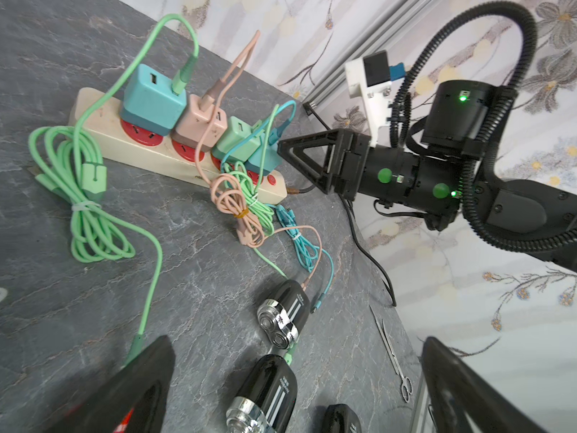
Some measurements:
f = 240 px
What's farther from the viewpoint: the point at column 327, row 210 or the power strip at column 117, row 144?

the point at column 327, row 210

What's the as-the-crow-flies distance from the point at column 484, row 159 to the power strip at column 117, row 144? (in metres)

0.325m

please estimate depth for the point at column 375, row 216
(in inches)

25.4in

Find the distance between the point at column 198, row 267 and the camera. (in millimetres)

253mm

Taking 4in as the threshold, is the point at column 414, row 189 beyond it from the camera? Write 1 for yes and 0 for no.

1

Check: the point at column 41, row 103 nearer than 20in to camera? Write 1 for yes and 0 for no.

1

